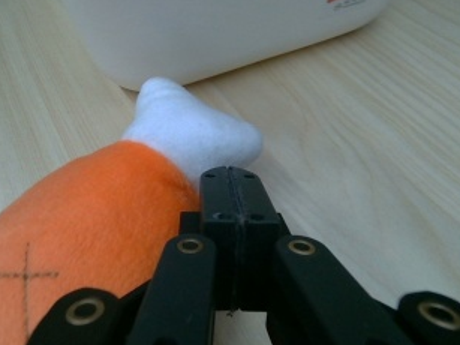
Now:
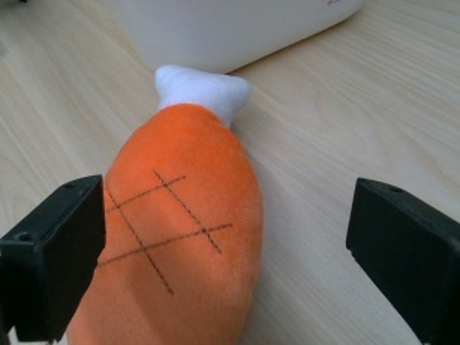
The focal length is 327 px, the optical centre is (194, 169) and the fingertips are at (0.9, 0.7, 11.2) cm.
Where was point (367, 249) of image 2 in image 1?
out of view
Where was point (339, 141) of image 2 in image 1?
[320, 197]
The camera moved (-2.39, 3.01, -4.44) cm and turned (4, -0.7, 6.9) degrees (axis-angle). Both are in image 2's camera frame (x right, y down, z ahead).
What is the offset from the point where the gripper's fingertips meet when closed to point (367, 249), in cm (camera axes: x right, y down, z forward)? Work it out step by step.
In image 1: out of view, so can't triangulate
Estimated depth ~ 8.7 cm
Right of the camera = (x - centre x) * depth / focal length = (367 - 194) * 8.7 / 327 = 4.6 cm
Down from the camera = (y - centre y) * depth / focal length = (249 - 169) * 8.7 / 327 = 2.1 cm
From the fingertips = (right, down, depth) - fingertips = (4.6, 2.1, 8.7) - (0.9, 0.7, 11.2) = (3.7, 1.4, -2.5) cm
Would the fingertips close on that exact spot? maybe
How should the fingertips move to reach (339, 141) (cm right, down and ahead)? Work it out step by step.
In image 1: (320, 197)
Lens distortion: small
With the camera's turn undone = (320, 197) rotated by (-4, 0.7, -6.9) degrees = (329, 204)
Disparity in y = 204 - 141 = 63 px
Pixels from centre = 204 - 169 = 35 px
Depth = (focal length * move down - pixels from centre * move ahead) / disparity = (327 * 3.01 - 35 * (-4.44)) / 63 = (984.27 - (-155.4)) / 63 = 1139.67 / 63 = 18.1 cm
Right of the camera = (x - centre x) * depth / focal length = (339 - 194) * 18.1 / 327 = 8.0 cm
Down from the camera = (y - centre y) * depth / focal length = (141 - 169) * 18.1 / 327 = -1.5 cm
From the fingertips = (right, down, depth) - fingertips = (8.0, -1.5, 18.1) - (0.9, 0.7, 11.2) = (7.1, -2.2, 6.9) cm
Would the fingertips close on that exact spot? no
